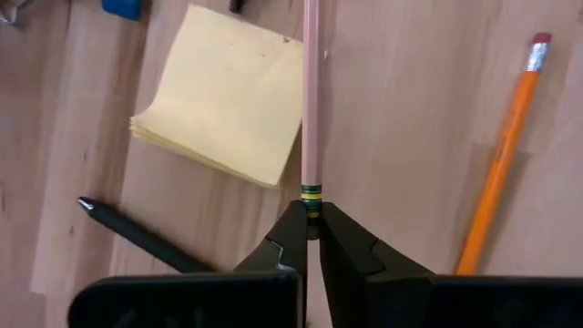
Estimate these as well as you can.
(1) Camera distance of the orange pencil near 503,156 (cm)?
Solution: It's about 15.0 centimetres away.
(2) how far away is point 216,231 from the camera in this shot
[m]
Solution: About 0.162 metres from the camera.
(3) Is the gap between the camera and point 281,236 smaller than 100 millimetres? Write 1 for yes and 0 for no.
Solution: 1
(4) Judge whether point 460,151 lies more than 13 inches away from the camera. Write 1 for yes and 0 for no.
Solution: 0
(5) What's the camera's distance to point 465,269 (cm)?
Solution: It's about 15.4 centimetres away.
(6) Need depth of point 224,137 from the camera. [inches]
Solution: Maybe 5.8 inches.
